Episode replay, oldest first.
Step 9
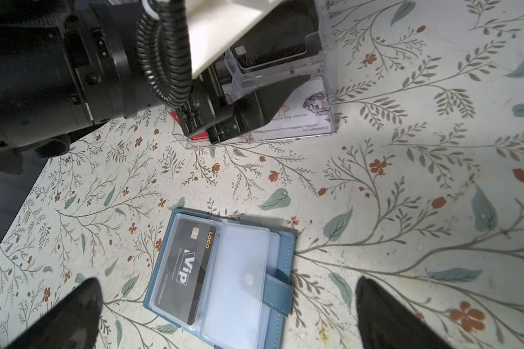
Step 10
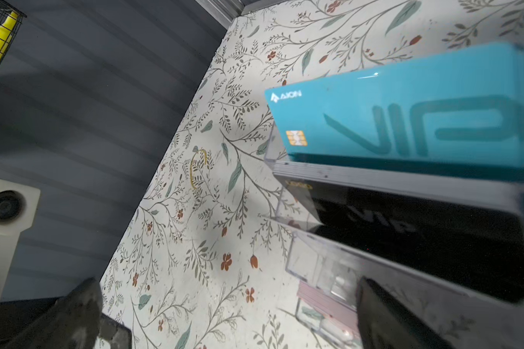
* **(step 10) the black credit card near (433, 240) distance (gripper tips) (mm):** 78
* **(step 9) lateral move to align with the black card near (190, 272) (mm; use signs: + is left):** 38
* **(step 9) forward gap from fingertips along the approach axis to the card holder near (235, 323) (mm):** 71
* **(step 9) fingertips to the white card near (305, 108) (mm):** 190
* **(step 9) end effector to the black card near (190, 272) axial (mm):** 121
